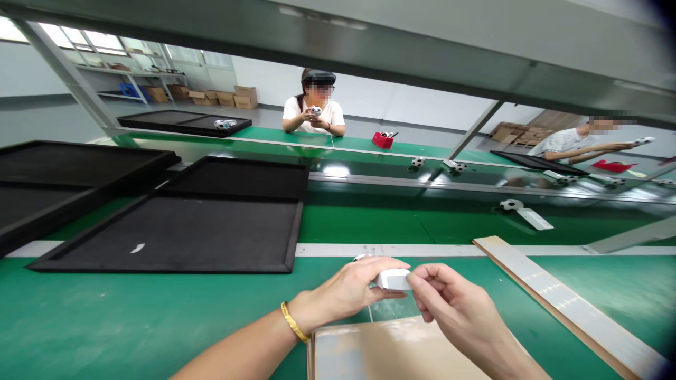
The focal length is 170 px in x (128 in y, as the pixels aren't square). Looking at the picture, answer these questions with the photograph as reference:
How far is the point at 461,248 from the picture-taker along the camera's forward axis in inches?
18.79

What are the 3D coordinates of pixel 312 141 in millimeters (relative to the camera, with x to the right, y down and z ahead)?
(-171, -510, 1297)

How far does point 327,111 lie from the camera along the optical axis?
4.044ft

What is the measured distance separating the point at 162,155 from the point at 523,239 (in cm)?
136.9

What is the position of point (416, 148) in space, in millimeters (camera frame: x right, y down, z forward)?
(646, -449, 1309)

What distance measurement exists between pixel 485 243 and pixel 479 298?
18.05 inches

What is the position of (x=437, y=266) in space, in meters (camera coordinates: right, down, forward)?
(0.125, 0.120, 0.201)

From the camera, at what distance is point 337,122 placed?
1.27 meters

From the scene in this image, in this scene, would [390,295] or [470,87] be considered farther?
[470,87]

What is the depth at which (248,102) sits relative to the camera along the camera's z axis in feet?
15.12

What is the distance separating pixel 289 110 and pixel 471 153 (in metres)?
1.68

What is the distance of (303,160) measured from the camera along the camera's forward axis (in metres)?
1.22

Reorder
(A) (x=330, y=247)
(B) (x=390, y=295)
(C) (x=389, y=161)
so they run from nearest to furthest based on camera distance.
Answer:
(B) (x=390, y=295) < (A) (x=330, y=247) < (C) (x=389, y=161)

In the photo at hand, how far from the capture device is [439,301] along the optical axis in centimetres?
17.7

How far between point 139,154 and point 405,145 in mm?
1457

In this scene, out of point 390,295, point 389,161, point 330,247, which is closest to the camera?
point 390,295

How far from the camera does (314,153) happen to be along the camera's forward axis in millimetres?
1249

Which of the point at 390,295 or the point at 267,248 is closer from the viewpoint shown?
the point at 390,295

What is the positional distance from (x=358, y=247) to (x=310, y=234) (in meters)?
0.18

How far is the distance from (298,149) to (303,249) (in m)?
1.06

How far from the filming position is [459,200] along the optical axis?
61.18 inches

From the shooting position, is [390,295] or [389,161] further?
[389,161]

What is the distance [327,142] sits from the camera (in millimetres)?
1337
